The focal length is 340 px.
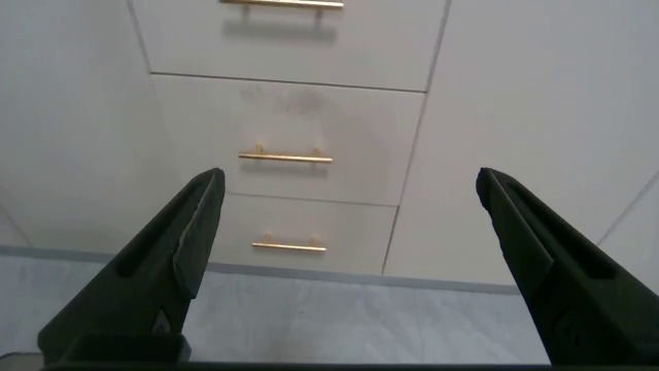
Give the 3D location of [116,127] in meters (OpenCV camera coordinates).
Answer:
(-0.335, -0.092, 0.529)

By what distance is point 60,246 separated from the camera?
0.736 metres

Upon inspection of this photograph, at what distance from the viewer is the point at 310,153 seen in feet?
1.779

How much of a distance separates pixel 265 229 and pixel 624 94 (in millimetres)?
607

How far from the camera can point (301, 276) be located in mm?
805

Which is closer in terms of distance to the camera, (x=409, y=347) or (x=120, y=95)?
(x=120, y=95)

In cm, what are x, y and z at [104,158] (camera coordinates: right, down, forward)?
(-38.2, -4.6, 56.9)

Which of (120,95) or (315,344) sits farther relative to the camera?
(315,344)

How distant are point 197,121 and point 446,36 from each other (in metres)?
0.373

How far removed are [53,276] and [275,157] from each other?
0.667 metres

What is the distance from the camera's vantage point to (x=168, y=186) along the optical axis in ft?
1.974

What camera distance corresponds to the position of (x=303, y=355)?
2.263 ft

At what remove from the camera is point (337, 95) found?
479mm

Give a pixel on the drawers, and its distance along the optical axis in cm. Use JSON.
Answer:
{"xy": [288, 130], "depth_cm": 51.7}

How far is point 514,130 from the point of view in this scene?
1.650 feet

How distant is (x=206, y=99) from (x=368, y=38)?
9.65 inches

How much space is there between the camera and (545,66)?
44.1 cm
